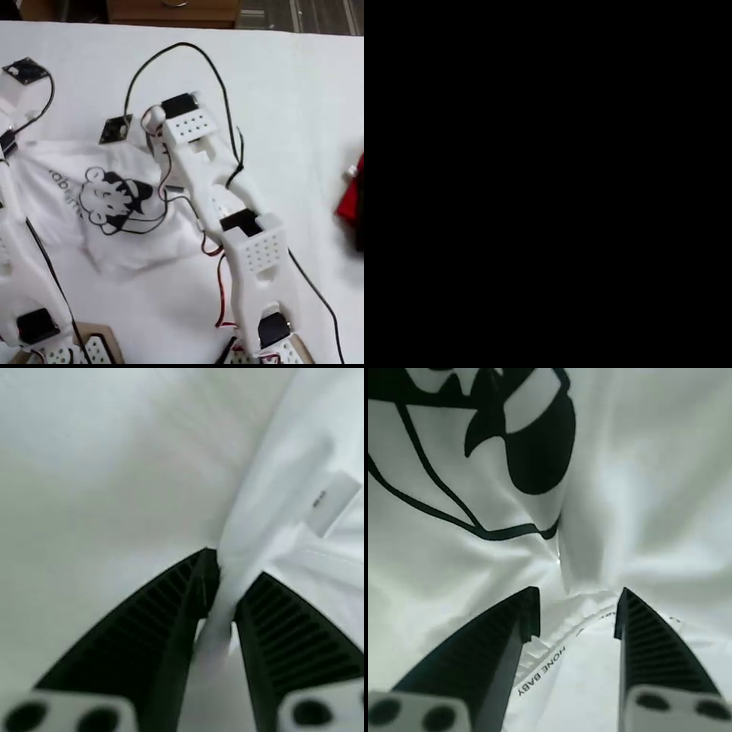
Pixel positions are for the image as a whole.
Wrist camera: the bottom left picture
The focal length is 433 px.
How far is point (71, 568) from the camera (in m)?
0.192
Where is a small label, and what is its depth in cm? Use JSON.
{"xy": [332, 503], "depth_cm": 15.3}
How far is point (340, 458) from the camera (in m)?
0.153
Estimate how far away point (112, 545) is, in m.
0.188
